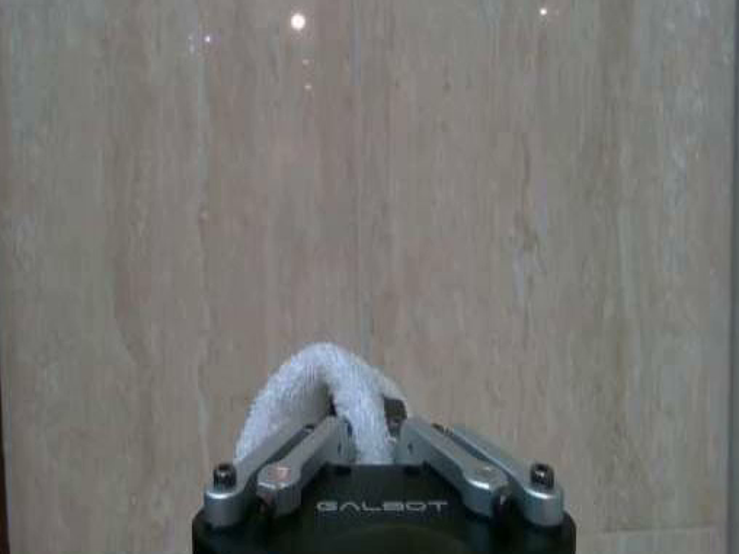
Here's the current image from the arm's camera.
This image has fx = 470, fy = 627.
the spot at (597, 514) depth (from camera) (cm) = 33.4
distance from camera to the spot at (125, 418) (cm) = 30.6
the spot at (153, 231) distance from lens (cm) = 30.2
